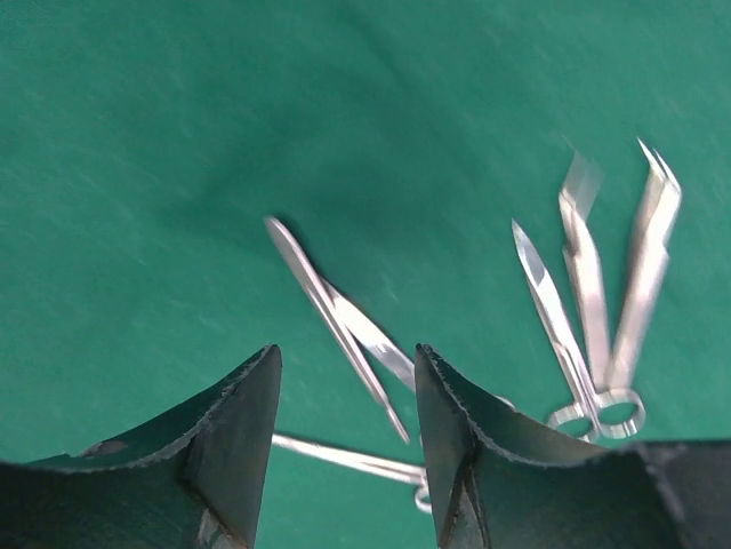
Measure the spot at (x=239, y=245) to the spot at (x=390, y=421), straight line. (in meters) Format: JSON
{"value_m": 0.118}
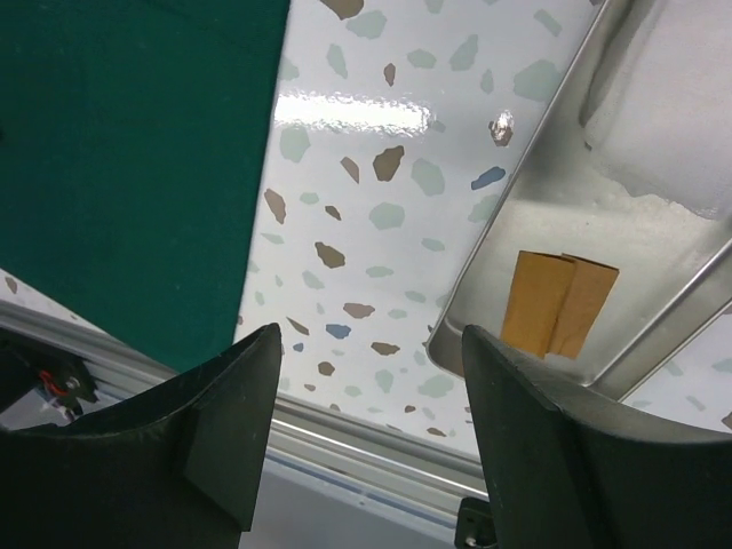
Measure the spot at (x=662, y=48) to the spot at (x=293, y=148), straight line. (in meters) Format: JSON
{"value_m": 0.156}
